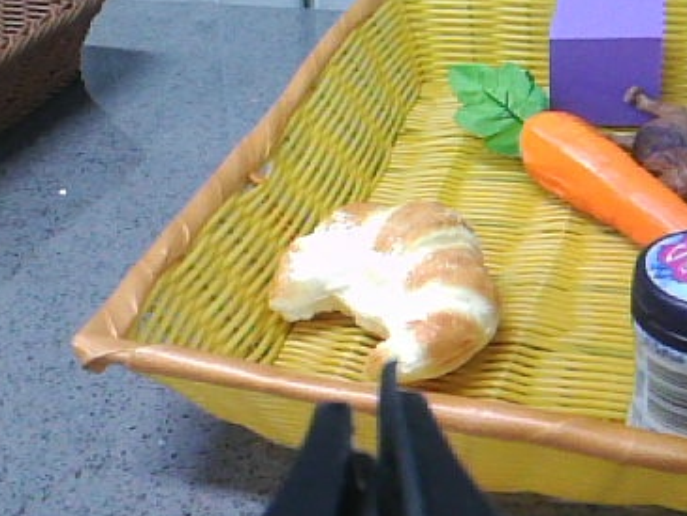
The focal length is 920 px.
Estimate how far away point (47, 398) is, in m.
0.387
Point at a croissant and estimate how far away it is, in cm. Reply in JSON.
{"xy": [396, 266], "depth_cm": 37.1}
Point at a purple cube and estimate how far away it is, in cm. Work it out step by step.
Position in the image: (607, 29)
Opposite edges: (550, 54), (661, 54)
Span in pixels = 661 - 550 = 111 px
Physical span ~ 5.8 cm
Depth = focal length * physical span / span in pixels = 920 * 5.8 / 111 = 48.1 cm
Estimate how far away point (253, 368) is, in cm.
29.1
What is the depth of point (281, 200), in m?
0.441
